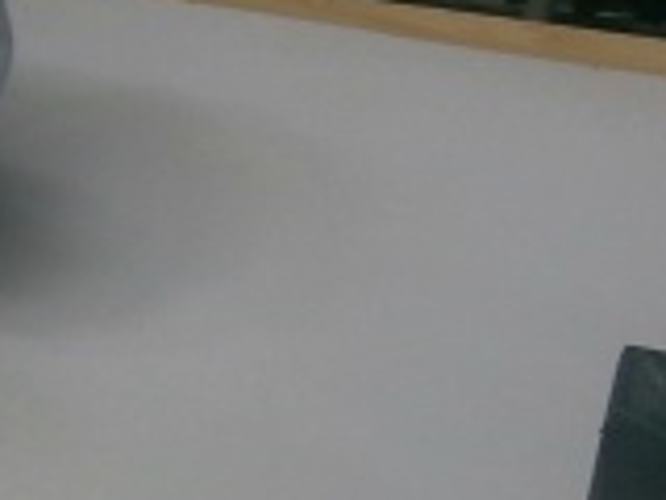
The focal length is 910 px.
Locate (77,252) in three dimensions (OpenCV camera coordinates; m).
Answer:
(-0.085, 0.000, 0.295)

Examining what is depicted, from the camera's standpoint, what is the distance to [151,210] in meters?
0.321

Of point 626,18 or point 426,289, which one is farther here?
point 626,18

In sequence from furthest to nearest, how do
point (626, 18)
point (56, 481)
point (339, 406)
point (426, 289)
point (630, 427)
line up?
point (626, 18) → point (426, 289) → point (339, 406) → point (56, 481) → point (630, 427)

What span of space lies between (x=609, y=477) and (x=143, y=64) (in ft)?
1.201

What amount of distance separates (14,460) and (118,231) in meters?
0.109

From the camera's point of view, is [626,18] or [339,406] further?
[626,18]

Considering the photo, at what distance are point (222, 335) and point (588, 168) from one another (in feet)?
0.538

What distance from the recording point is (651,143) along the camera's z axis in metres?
0.382

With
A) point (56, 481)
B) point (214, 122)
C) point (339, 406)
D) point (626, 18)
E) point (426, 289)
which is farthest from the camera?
point (626, 18)

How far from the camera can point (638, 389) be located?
0.093m

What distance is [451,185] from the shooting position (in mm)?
347

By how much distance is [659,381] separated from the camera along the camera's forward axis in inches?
3.58

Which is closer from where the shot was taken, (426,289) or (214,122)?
(426,289)

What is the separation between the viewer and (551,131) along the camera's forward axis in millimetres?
387

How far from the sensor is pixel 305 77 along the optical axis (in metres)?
0.421

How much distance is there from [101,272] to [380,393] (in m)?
0.099

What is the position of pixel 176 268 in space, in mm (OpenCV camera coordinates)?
(-51, 6, 291)

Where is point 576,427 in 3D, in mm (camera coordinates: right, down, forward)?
(60, 46, 247)

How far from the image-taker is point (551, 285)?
29.9cm

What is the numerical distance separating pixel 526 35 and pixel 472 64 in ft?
0.320

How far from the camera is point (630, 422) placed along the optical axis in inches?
3.72

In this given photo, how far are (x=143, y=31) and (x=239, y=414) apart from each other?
27.8 centimetres
